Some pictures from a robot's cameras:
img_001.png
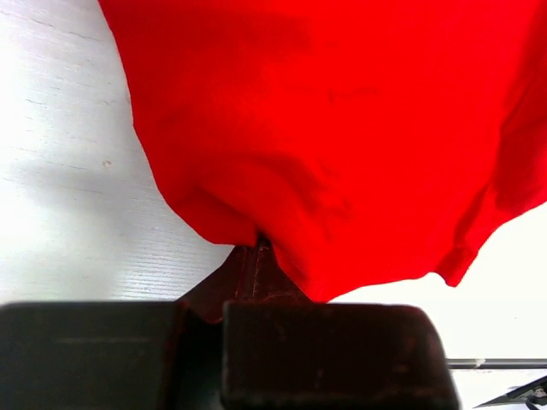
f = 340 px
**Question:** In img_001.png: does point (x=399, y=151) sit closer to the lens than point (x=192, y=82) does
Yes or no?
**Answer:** No

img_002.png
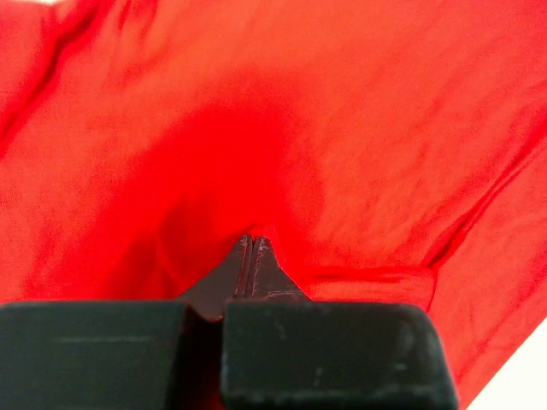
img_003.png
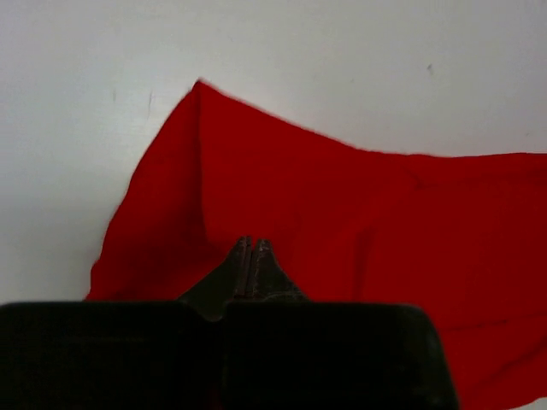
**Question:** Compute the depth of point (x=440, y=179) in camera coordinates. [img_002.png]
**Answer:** The camera is separated from point (x=440, y=179) by 20.3 centimeters.

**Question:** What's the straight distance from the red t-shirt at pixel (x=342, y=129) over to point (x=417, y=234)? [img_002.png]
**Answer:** A straight line from the red t-shirt at pixel (x=342, y=129) to point (x=417, y=234) would be 8.4 centimeters long.

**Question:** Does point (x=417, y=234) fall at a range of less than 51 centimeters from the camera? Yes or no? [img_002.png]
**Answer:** Yes

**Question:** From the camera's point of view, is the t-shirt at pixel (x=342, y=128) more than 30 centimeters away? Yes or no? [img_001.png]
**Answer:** No

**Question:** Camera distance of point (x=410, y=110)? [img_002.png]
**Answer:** The z-distance from the camera to point (x=410, y=110) is 18.8 centimeters.

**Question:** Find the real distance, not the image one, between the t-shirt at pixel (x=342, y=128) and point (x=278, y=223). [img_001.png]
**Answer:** Straight-line distance, the t-shirt at pixel (x=342, y=128) to point (x=278, y=223): 4.4 centimeters.

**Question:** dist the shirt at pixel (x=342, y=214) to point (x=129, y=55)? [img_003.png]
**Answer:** The straight-line distance between the shirt at pixel (x=342, y=214) and point (x=129, y=55) is 20.9 centimeters.

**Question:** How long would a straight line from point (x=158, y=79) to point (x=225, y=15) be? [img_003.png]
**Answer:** The distance of point (x=158, y=79) from point (x=225, y=15) is about 7.4 centimeters.

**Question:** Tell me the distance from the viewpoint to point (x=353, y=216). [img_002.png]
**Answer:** Point (x=353, y=216) is at a depth of 19.2 centimeters.

